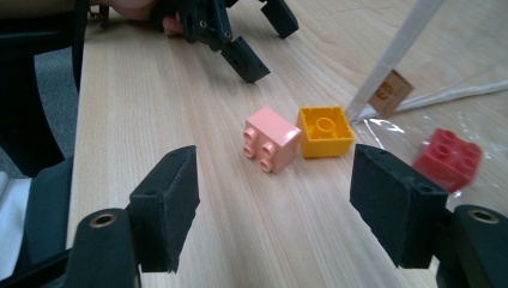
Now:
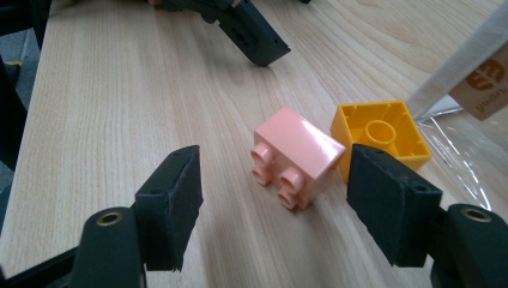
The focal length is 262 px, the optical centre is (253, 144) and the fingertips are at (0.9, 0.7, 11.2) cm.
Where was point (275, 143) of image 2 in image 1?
[259, 127]
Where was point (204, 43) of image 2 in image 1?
[207, 65]
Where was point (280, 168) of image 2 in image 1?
[262, 143]
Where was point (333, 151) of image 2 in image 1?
[294, 132]
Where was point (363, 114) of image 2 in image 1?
[315, 114]
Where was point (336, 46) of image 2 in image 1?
[303, 70]
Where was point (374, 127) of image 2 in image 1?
[321, 122]
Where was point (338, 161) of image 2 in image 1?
[298, 138]
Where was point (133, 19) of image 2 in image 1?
[152, 45]
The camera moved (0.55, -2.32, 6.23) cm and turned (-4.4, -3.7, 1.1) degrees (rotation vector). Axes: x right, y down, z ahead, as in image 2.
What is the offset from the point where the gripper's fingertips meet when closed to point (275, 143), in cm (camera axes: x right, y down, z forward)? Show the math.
Same point in image 1: (259, 127)
Lens distortion: small
Without the rotation = (259, 127) rotated by (4.4, 3.7, -1.1) degrees = (276, 106)
Shift in y = 106 - 143 = -37 px
Pixels from centre = 106 - 144 = -38 px
Depth = (focal length · move down - pixels from centre · move ahead) / shift = (262 · (-2.32) - (-38) · 6.23) / (-37) = (-607.84 - (-236.74)) / (-37) = -371.1 / (-37) = 10.0 cm
Right of the camera = (x - centre x) · depth / focal length = (275 - 253) · 10.0 / 262 = 0.8 cm
Down from the camera = (y - centre y) · depth / focal length = (143 - 144) · 10.0 / 262 = 0.0 cm
Offset = (right, down, depth) - fingertips = (0.8, 0.0, 10.0) - (0.9, 0.7, 11.2) = (-0.1, -0.7, -1.2) cm
Between the fingers? maybe
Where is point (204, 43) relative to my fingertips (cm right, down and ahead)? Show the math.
Same point in image 1: (207, 65)
Lens distortion: small
Without the rotation = (207, 65) rotated by (4.4, 3.7, -1.1) degrees = (222, 44)
Shift in x = 222 - 204 = 18 px
Pixels from centre = 222 - 253 = -31 px
Depth = (focal length · move right - pixels from centre · move ahead) / shift = (262 · 0.55 - (-31) · 6.23) / 18 = (144.1 - (-193.13)) / 18 = 337.23 / 18 = 18.7 cm
Right of the camera = (x - centre x) · depth / focal length = (204 - 253) · 18.7 / 262 = -3.5 cm
Down from the camera = (y - centre y) · depth / focal length = (43 - 144) · 18.7 / 262 = -7.2 cm
Offset = (right, down, depth) - fingertips = (-3.5, -7.2, 18.7) - (0.9, 0.7, 11.2) = (-4.4, -7.9, 7.5) cm
Between the fingers? no
